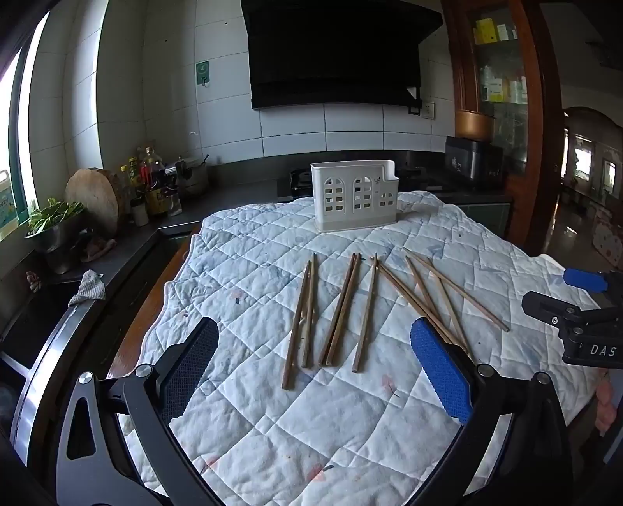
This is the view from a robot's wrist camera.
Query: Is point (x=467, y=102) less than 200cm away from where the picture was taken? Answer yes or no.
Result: Yes.
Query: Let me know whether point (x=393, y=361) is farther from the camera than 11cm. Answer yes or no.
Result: Yes.
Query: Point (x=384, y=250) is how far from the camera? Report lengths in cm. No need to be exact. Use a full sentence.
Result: The distance from the camera to point (x=384, y=250) is 44cm.
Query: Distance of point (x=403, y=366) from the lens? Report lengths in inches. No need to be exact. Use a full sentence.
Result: In this image, the depth of point (x=403, y=366) is roughly 9in.
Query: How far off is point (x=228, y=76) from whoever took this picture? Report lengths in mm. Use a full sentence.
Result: The z-distance from the camera to point (x=228, y=76) is 914mm.
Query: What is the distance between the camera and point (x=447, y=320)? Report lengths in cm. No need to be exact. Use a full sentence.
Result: Measured from the camera, point (x=447, y=320) is 27cm away.
